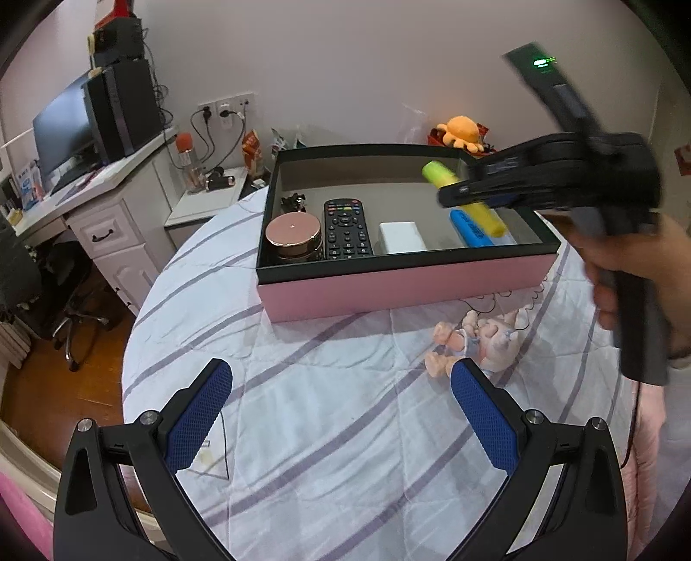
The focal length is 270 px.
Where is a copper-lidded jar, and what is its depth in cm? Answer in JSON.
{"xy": [293, 234], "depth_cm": 20.0}
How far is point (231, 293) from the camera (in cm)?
23.1
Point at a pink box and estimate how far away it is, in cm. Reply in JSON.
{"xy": [382, 176], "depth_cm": 35.9}
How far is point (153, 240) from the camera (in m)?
0.758
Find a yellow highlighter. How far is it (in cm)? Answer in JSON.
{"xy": [435, 172], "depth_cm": 21.7}
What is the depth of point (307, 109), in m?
0.931
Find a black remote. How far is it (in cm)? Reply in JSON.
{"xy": [346, 240], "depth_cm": 24.9}
